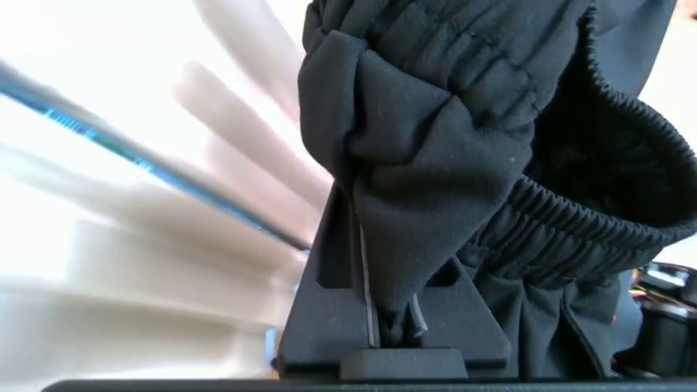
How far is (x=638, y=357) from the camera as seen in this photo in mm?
760
